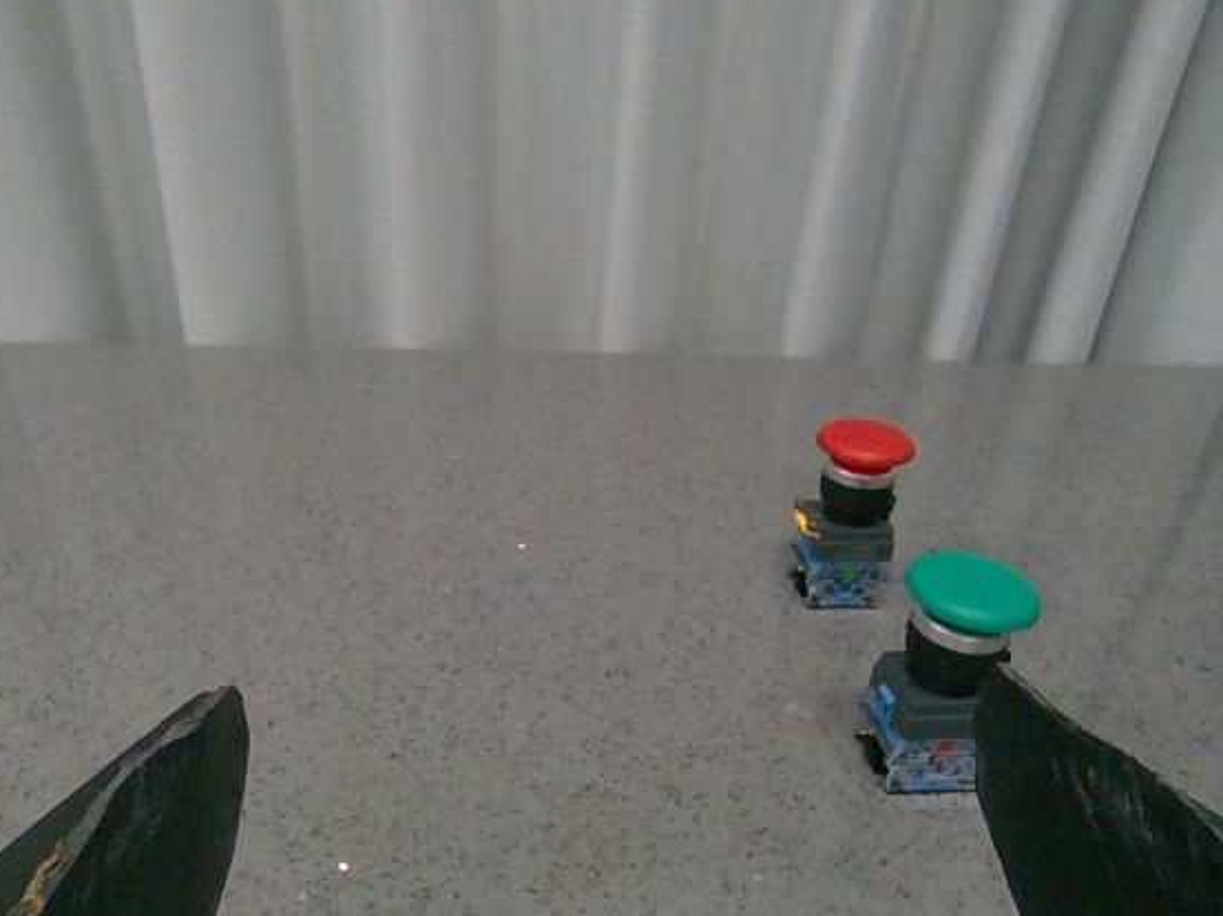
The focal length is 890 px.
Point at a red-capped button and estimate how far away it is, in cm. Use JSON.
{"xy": [865, 448], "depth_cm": 35.4}
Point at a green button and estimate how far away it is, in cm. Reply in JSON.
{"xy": [969, 591], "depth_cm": 26.9}
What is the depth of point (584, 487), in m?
0.483
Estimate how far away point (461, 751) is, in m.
0.309
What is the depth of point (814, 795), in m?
0.293
